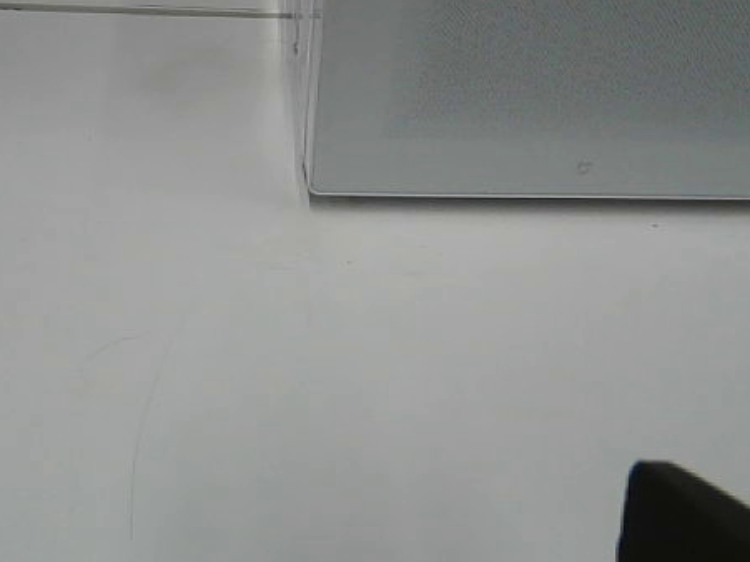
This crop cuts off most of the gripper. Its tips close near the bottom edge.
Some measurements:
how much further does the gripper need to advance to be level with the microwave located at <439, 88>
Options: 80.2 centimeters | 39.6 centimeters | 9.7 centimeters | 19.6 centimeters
39.6 centimeters

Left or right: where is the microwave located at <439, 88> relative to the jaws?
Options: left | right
right

